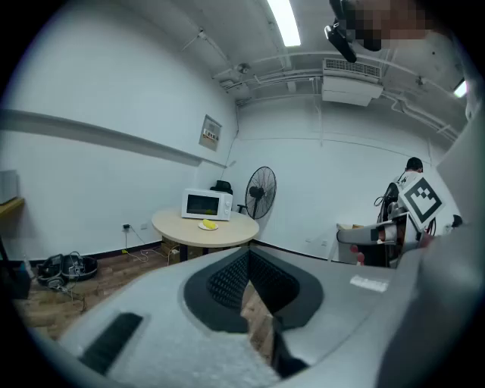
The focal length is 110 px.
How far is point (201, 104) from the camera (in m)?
1.553
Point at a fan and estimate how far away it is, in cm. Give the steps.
Location: (261, 186)
Edges: (247, 187), (273, 198)
Apparent span = √((273 − 247)² + (198 − 187)²) = 28 px
Actual span ≈ 43.4 cm
Distance = focal length × actual span ÷ apparent span = 110 × 43.4 ÷ 28 = 170.5 cm
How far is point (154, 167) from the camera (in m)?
1.298
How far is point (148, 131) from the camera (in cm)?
102.1
